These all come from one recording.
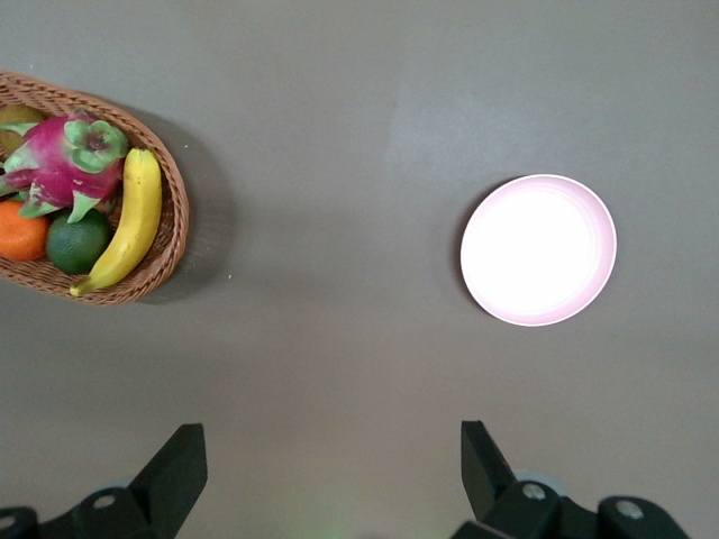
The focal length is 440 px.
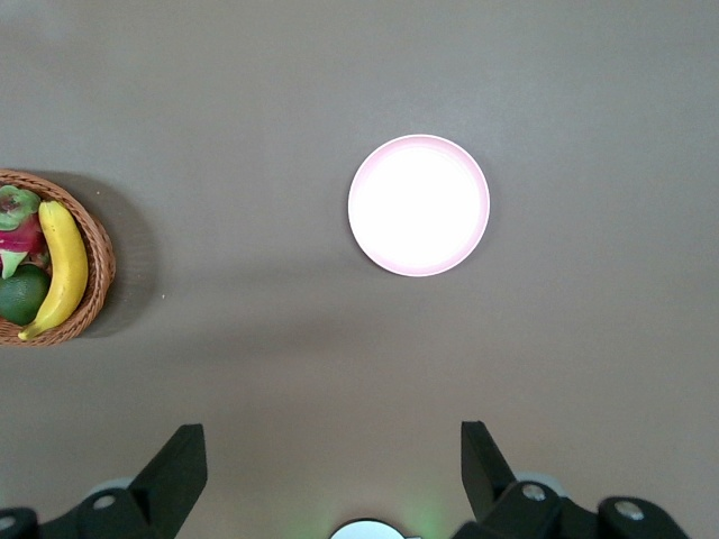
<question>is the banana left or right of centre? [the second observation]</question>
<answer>left</answer>
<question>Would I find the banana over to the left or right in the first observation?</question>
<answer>left</answer>
